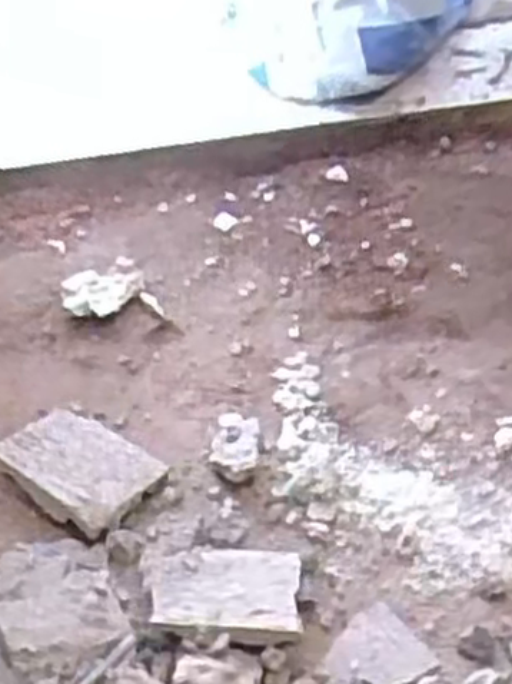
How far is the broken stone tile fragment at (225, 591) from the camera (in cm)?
66.6
